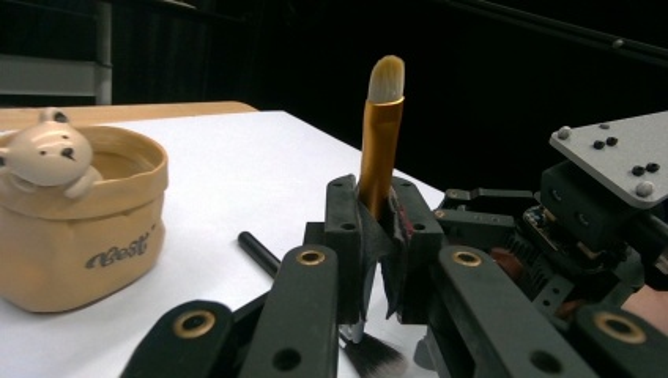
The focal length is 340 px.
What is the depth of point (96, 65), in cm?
144.0
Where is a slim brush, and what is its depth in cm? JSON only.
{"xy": [382, 134], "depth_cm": 8.9}
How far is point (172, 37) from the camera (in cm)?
191.1
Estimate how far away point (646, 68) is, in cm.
78.4
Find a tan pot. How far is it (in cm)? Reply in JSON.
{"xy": [77, 229], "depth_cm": 16.2}
